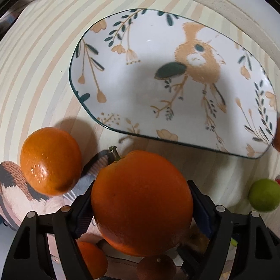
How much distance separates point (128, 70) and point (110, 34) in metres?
0.048

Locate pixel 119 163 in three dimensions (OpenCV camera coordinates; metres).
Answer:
(-0.013, 0.015, 0.084)

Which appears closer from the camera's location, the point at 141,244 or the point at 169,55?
the point at 141,244

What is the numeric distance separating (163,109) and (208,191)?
91 mm

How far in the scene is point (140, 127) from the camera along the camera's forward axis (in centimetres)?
9.5

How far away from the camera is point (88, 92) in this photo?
95 mm

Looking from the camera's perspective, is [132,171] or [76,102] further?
[76,102]

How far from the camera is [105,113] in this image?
95 mm

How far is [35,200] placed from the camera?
0.102m

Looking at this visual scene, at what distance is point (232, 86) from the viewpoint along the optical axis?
10.4 centimetres

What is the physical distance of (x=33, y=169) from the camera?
0.073 meters

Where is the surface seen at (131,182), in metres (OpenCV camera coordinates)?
(-0.005, 0.024, 0.073)

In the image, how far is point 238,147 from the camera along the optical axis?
100mm

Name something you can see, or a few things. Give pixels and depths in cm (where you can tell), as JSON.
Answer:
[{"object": "bird plate", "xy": [119, 75], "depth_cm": 9.8}, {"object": "striped table", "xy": [23, 71]}, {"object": "knitted cloth", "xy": [10, 183]}]

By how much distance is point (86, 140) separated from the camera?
105 mm

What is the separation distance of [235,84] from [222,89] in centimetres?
2.4

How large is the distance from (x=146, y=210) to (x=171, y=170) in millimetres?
31
